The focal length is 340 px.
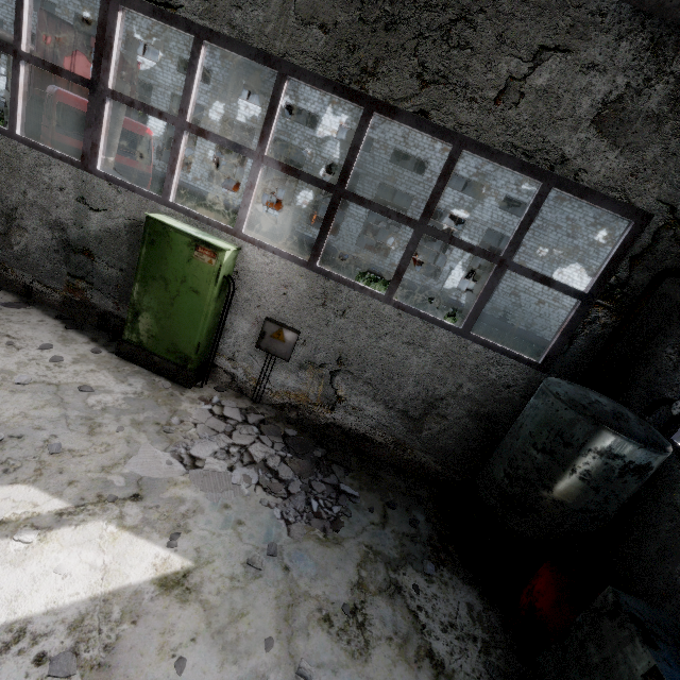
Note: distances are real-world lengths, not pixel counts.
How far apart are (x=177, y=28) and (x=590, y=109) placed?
18.4 feet

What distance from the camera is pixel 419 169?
37.9m

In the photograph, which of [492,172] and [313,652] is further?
[492,172]

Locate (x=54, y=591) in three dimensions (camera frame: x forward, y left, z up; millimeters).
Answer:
(2793, 2343, -2064)

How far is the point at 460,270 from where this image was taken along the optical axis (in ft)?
89.6

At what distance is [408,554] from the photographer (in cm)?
450

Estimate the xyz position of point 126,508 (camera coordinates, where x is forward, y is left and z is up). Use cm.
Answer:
(362, 227, -179)

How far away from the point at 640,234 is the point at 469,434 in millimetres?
3727

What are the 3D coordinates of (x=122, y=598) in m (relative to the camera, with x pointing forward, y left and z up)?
(2.92, 1.87, -2.22)

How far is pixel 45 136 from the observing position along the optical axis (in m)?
11.2

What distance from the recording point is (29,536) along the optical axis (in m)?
3.04

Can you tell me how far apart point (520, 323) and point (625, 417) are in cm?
2657

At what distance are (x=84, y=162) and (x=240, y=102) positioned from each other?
26221 millimetres

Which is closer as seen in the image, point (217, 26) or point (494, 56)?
point (494, 56)

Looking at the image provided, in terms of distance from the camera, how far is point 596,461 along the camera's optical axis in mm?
3752

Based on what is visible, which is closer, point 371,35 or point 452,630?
point 452,630

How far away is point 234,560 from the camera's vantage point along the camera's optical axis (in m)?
3.56

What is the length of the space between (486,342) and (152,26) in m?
35.5

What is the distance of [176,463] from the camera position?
435cm

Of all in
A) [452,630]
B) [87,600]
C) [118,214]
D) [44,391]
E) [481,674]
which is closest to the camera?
[87,600]

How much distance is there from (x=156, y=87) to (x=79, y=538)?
113 ft

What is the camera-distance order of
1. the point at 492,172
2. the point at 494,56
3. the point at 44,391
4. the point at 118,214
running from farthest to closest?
1. the point at 492,172
2. the point at 118,214
3. the point at 44,391
4. the point at 494,56

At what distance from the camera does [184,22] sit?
186 inches
